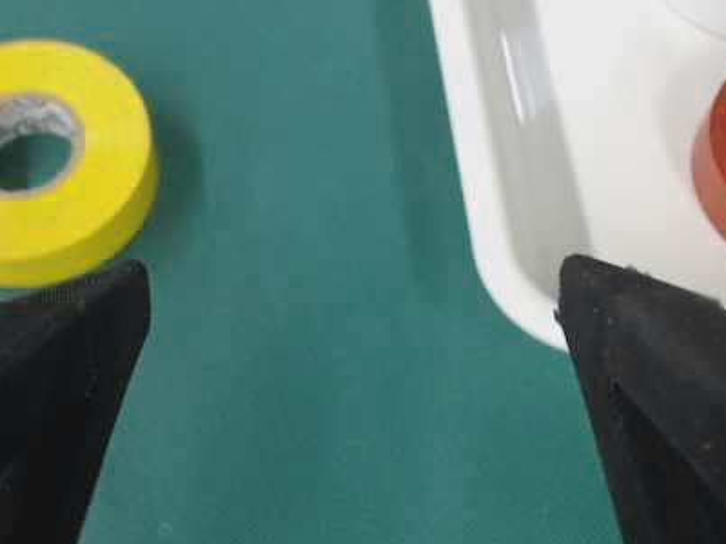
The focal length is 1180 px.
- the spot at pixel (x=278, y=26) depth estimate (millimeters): 374
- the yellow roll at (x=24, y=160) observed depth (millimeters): 347
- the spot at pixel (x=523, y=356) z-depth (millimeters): 326
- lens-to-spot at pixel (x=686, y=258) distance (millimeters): 341
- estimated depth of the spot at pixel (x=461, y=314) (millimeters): 331
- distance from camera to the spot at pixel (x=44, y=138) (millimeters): 350
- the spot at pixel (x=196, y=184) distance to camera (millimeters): 348
